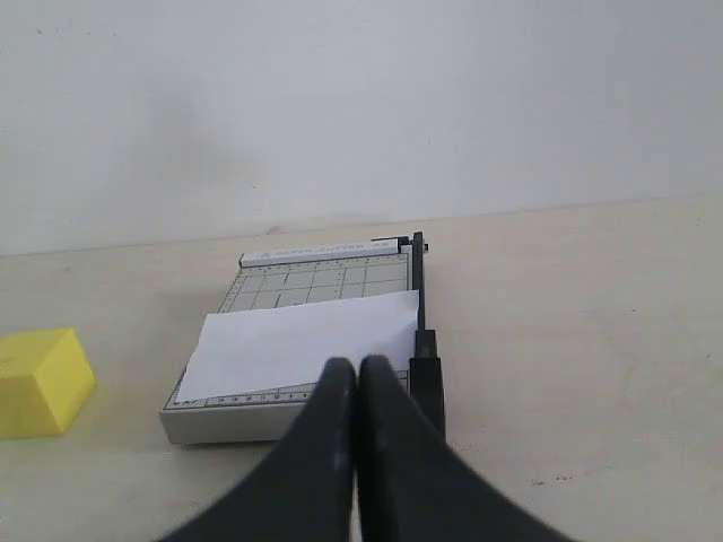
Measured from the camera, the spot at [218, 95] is 0.647 metres away.
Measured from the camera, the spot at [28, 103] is 0.678 metres away.
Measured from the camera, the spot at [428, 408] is 0.328 metres away.
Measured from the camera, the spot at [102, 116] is 0.676 metres away.
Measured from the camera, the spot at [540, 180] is 0.657 metres away.
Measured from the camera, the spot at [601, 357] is 0.428 metres away.
